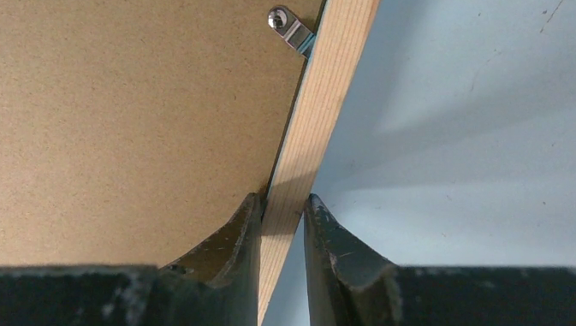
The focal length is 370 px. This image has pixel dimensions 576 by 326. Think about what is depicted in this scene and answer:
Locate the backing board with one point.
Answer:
[90, 80]

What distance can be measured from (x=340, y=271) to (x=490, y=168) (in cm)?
13.6

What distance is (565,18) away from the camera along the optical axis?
0.396 feet

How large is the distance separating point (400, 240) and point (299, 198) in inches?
2.33

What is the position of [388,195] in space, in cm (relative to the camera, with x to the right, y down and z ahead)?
(4.3, 1.4, 15.7)

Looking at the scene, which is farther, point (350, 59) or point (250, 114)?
point (250, 114)

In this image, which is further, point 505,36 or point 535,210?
point 535,210

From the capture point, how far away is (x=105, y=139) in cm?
14.5

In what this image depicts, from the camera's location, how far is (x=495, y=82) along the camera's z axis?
0.434 ft

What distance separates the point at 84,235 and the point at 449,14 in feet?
0.58

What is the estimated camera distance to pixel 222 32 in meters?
0.12

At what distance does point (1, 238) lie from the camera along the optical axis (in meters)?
0.17

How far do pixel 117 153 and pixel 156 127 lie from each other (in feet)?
0.07

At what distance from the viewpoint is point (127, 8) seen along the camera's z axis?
12.1cm

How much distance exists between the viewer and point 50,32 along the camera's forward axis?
0.410ft

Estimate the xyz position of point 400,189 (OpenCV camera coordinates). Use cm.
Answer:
(4.7, 1.1, 15.5)

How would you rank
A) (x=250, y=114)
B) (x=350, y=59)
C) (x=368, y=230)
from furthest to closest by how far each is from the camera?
(x=368, y=230) → (x=250, y=114) → (x=350, y=59)

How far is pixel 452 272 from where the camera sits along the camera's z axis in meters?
0.03
